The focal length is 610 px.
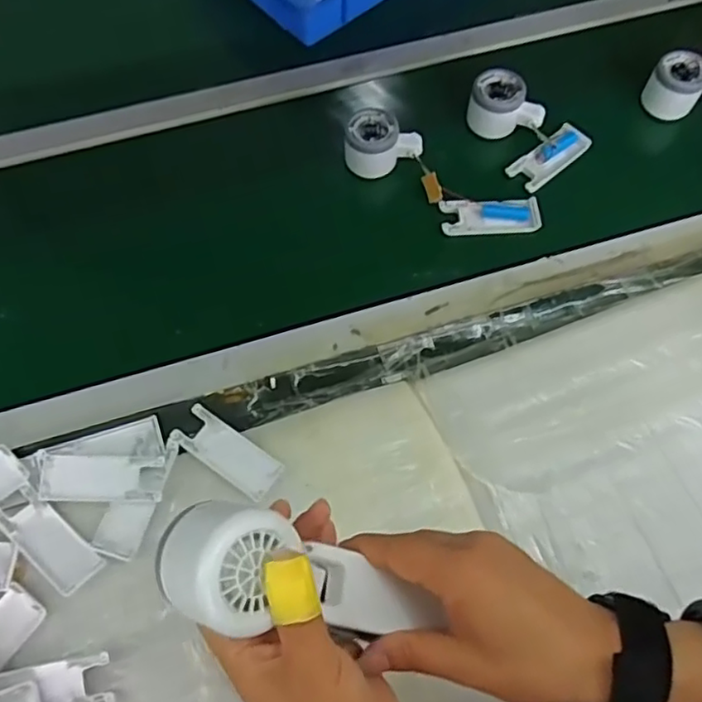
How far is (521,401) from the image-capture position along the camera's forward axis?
1.886 feet

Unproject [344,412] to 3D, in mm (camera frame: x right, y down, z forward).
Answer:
(-6, 57, 566)

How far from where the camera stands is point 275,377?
585mm

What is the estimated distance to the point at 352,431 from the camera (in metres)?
0.556

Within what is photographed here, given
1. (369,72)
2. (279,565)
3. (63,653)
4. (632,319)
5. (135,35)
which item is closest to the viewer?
(279,565)

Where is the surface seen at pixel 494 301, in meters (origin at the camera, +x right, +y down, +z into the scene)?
(0.144, -0.050, 0.618)

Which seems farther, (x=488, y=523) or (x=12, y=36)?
(x=12, y=36)

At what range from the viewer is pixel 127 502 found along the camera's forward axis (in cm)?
52.7

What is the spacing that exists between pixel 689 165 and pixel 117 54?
2.660 feet

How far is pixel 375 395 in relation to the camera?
57.7 cm

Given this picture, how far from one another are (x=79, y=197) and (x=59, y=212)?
0.107 ft

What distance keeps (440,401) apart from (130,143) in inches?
21.51

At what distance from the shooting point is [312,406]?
575mm

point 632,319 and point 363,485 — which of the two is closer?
point 363,485

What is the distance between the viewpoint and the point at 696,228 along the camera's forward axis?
66.1 centimetres

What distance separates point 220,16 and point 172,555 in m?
0.888

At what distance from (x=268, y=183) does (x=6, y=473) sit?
0.507m

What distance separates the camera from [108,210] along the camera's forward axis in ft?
2.715

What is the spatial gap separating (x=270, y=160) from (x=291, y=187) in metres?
0.049

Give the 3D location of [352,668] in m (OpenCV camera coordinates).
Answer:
(0.001, 0.148, 0.287)

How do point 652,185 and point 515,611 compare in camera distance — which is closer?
point 515,611

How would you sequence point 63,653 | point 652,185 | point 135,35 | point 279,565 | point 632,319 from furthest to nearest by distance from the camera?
1. point 135,35
2. point 652,185
3. point 632,319
4. point 63,653
5. point 279,565

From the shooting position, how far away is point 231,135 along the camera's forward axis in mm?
830
